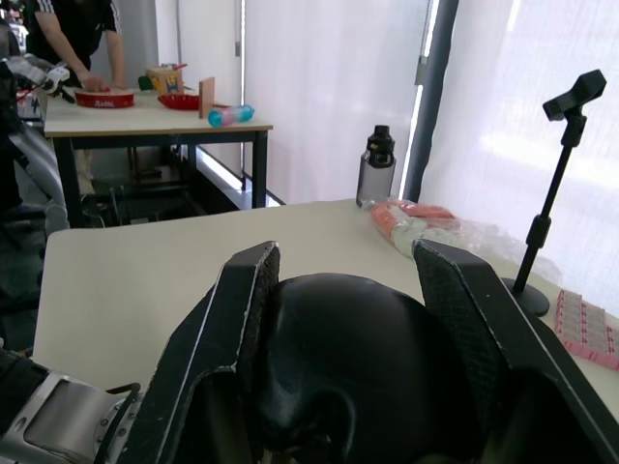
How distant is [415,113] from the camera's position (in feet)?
3.714

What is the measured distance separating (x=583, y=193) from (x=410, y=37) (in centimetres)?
65.7

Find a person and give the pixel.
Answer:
(76, 43)

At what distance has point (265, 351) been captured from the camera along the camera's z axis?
0.069m

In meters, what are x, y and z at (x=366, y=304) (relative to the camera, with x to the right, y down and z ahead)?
(0.012, 0.015, 0.077)

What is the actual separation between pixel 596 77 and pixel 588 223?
1.203 ft

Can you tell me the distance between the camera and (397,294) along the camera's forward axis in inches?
3.38

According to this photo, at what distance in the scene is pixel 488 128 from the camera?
0.945 m

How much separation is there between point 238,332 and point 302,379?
0.044ft

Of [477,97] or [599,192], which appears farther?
[477,97]

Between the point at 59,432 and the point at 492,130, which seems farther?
the point at 492,130

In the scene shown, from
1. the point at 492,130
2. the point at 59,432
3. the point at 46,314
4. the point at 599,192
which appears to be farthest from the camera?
the point at 492,130

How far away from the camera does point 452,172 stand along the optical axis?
1.059m

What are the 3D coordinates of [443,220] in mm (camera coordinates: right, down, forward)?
(287, -19, 806)

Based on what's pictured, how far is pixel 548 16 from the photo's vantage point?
31.18 inches

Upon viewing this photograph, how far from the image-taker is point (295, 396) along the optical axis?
62 mm

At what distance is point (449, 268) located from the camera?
0.076 metres
